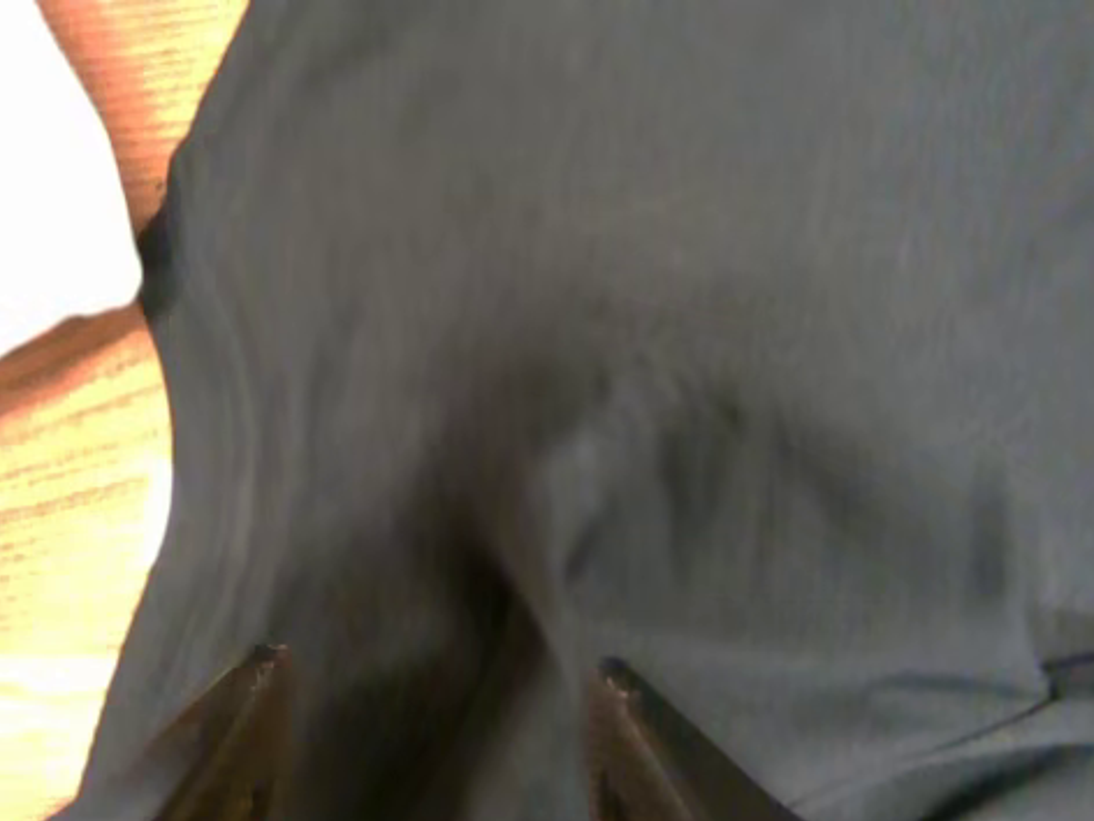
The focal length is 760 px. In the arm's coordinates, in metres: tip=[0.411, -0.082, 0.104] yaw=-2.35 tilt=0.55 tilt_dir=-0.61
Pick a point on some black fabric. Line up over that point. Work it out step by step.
Black fabric: at (664, 298)
Where the gripper would land: (480, 579)
Gap right in the image ~ 0.051 m
Gap up in the image ~ 0.077 m
Image right, in the arm's axes = (cos(yaw), sin(yaw)) = (cos(-2.35), sin(-2.35)) = (-0.703, -0.711)
Image up, in the arm's axes = (-sin(yaw), cos(yaw)) = (0.711, -0.703)
Move = gap right * image right + gap up * image up = 0.051 * (-0.703, -0.711) + 0.077 * (0.711, -0.703) = (0.019, -0.090) m
New position = tip + move = (0.411, -0.082) + (0.019, -0.090) = (0.430, -0.172) m
Distance to move = sqrt(0.019**2 + (-0.090)**2) = 0.092 m
Lined up before moving (within 0.02 m)? 0.092 >= 0.02, so no
